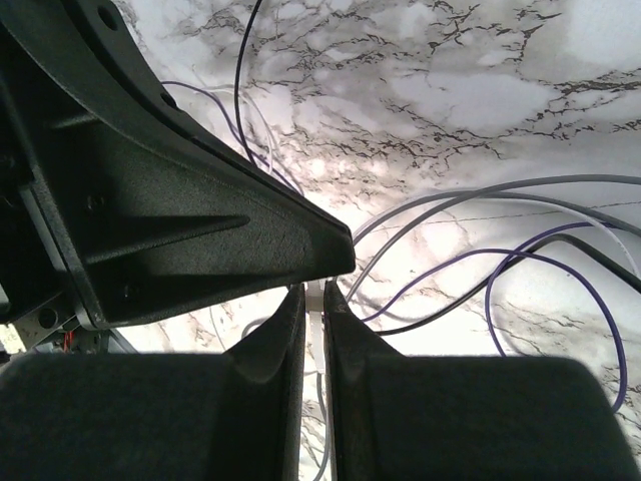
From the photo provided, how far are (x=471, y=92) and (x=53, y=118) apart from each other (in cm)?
16.5

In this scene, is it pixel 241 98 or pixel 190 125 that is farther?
pixel 241 98

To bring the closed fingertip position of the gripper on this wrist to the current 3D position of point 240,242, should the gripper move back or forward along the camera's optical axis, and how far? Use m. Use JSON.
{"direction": "back", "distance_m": 0.027}

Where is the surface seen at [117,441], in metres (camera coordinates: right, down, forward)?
(-0.015, 0.015, 0.029)

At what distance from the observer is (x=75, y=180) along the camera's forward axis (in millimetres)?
113

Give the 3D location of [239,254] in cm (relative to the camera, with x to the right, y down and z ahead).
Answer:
(-2.6, 0.4, 12.4)

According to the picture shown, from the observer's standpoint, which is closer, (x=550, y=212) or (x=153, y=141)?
(x=153, y=141)

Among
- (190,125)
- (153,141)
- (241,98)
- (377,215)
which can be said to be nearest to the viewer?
(153,141)

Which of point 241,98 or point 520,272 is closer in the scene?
point 520,272

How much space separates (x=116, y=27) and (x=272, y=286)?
10.0 centimetres

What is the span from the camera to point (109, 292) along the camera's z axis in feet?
0.398

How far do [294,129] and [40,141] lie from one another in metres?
0.158

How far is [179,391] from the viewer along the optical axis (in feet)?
0.103

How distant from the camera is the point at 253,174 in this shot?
12.4 cm

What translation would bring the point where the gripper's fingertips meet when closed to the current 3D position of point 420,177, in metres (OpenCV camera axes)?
(0.056, -0.051, 0.052)

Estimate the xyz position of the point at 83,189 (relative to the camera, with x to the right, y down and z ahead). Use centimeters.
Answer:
(-7.1, -1.6, 11.5)

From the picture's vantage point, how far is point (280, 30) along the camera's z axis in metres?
0.242

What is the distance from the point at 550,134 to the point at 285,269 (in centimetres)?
12.7

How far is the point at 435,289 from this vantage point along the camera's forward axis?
0.203m

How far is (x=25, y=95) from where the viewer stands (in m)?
0.102

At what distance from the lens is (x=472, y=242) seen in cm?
18.9

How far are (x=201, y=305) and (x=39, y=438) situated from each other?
0.096 meters

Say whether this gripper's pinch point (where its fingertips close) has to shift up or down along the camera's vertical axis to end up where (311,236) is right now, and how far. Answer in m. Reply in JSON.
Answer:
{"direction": "up", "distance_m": 0.020}

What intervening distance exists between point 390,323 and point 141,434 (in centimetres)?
20.1

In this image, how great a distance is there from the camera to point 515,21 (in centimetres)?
16.8

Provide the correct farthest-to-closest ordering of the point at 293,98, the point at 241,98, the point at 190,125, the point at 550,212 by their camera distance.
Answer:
1. the point at 241,98
2. the point at 293,98
3. the point at 550,212
4. the point at 190,125

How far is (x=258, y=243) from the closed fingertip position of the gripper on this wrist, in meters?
0.035
